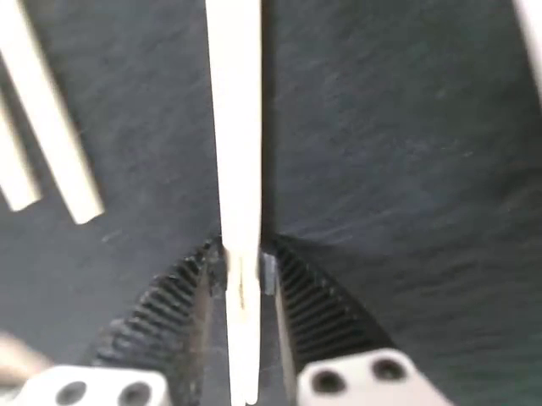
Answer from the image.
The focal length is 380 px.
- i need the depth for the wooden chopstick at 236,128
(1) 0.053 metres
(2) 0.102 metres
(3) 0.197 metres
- (2) 0.102 metres
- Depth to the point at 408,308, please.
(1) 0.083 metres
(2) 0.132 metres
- (2) 0.132 metres
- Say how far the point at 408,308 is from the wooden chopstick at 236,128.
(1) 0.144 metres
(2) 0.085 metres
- (2) 0.085 metres
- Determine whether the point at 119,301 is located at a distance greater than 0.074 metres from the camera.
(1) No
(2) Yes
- (2) Yes
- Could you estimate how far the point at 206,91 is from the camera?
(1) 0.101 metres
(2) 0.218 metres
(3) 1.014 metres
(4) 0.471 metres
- (1) 0.101 metres
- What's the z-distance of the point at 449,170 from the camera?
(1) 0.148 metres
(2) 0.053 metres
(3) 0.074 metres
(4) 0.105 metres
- (4) 0.105 metres
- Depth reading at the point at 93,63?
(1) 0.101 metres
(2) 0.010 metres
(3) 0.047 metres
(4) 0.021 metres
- (1) 0.101 metres
